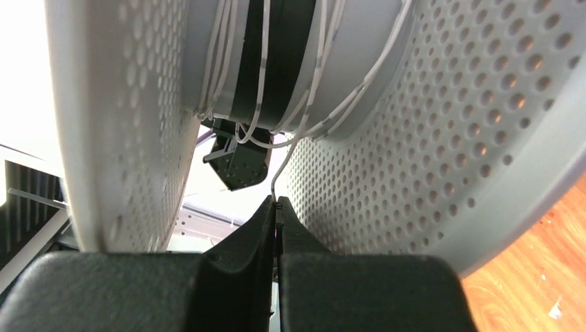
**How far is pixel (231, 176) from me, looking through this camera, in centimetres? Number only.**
35.8

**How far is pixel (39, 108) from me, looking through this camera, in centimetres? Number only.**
74.0

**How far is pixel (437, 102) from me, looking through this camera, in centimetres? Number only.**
7.4

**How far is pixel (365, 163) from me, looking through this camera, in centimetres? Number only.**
10.0

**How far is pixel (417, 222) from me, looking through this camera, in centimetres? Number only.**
7.4

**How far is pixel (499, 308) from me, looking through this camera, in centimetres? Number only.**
28.7

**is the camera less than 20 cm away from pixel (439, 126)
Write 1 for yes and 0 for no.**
1

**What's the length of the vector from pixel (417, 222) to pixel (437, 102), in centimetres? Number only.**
3.1

